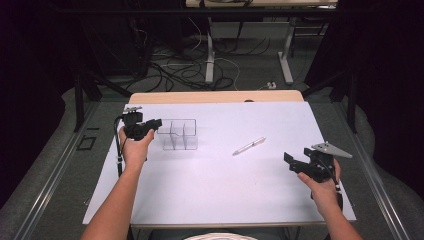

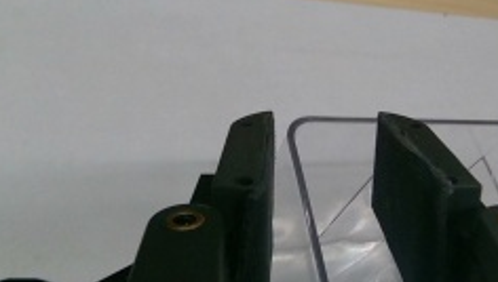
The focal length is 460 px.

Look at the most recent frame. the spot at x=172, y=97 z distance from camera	25.1 cm
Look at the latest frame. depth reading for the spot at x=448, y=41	33.3 cm
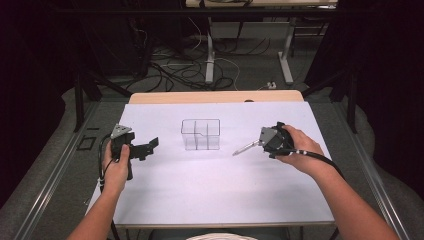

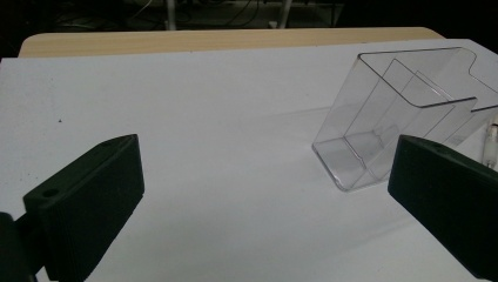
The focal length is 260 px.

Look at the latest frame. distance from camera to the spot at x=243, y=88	30.5 cm
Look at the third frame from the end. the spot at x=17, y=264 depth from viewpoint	19.0 cm
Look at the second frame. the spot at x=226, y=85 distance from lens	26.4 cm
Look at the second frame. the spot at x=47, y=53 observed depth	25.0 cm
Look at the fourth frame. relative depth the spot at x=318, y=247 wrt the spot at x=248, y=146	-5.5 cm
